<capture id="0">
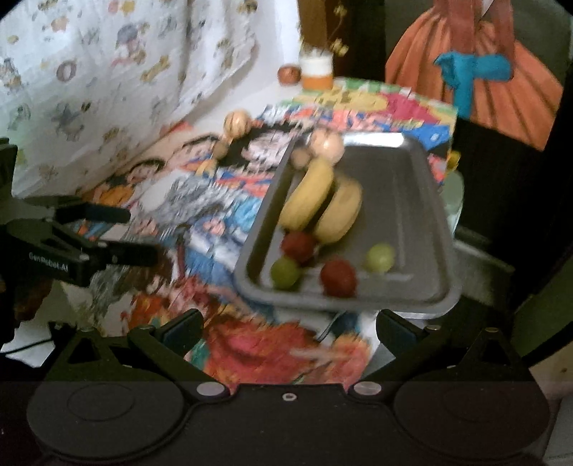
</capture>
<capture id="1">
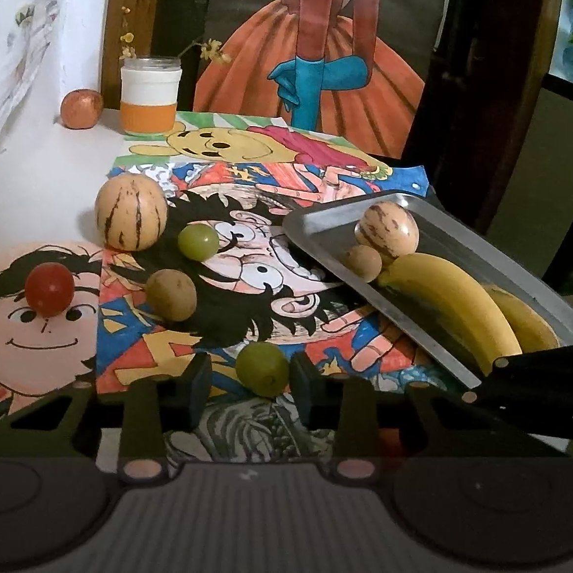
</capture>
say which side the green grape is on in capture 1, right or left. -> left
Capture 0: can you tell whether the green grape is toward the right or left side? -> right
